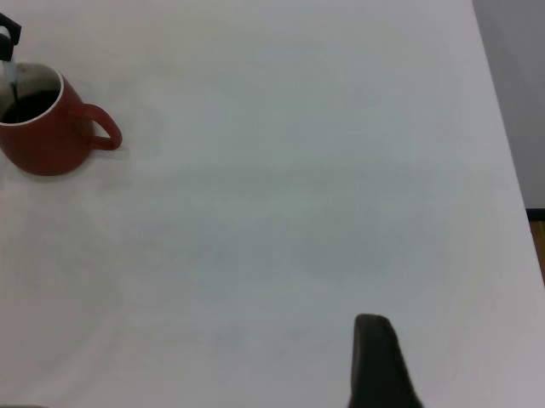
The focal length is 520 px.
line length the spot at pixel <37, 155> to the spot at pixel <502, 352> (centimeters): 49
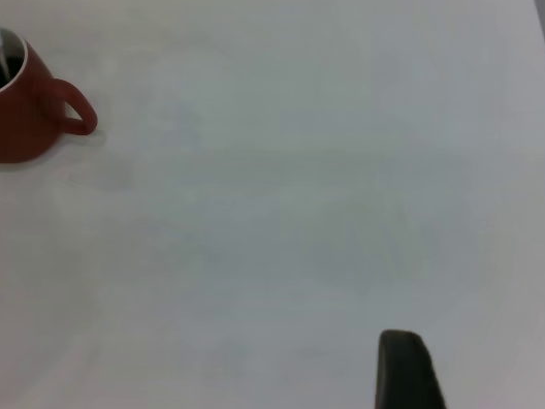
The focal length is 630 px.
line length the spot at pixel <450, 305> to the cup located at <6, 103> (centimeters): 39
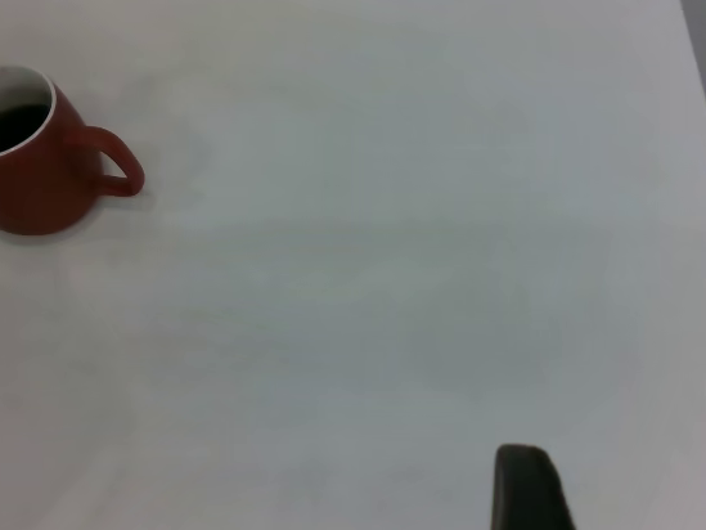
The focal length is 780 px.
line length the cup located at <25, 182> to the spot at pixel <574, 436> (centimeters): 39
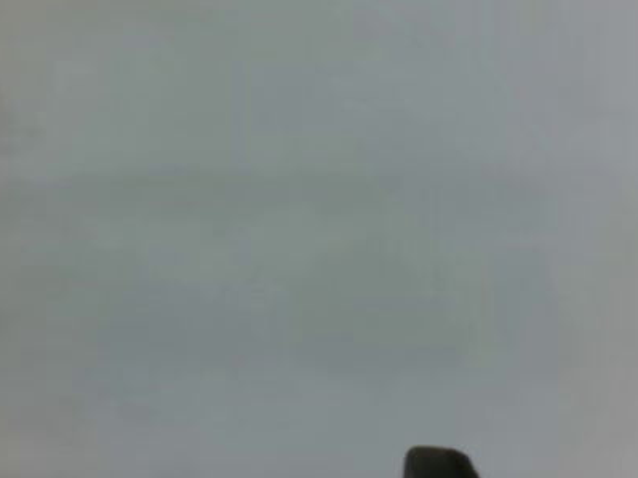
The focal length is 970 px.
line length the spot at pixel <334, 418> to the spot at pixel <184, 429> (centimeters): 8
